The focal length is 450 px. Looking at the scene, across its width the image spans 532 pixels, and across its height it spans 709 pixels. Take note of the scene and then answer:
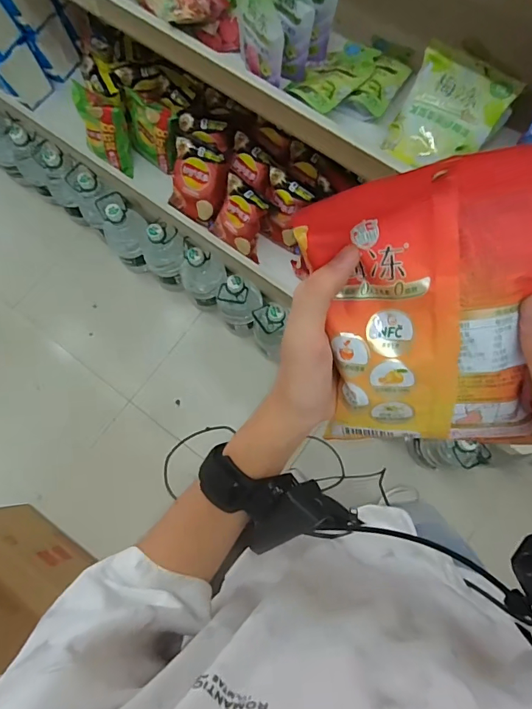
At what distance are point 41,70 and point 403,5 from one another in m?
0.983

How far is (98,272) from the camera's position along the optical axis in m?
1.694

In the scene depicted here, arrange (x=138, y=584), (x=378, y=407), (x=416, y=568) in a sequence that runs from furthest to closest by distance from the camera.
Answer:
1. (x=416, y=568)
2. (x=138, y=584)
3. (x=378, y=407)

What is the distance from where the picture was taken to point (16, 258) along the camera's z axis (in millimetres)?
1764

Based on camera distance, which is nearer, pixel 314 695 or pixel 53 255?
pixel 314 695

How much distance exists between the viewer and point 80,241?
1.713 metres

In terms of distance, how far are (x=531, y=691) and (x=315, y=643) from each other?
0.132m

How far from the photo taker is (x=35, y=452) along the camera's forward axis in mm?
1583

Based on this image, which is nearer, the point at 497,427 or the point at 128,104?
the point at 497,427

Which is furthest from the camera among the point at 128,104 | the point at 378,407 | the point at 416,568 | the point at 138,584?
the point at 128,104

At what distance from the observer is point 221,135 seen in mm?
1104

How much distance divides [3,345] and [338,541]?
158.6 cm

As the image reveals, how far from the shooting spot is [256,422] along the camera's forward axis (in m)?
0.318

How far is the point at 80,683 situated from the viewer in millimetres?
217

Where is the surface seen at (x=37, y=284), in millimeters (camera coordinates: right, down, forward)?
(-864, -263, 1693)

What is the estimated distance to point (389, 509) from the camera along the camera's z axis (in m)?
0.614

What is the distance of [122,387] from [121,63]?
104.8cm

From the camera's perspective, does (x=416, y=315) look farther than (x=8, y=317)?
No

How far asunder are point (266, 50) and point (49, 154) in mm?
1051

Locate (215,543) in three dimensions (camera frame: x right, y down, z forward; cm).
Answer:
(-4.1, 15.3, 36.2)

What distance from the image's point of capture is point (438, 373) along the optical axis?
27.8cm

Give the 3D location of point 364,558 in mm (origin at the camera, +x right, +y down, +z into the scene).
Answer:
(102, 211, 463)

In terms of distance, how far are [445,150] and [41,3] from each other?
1126 mm
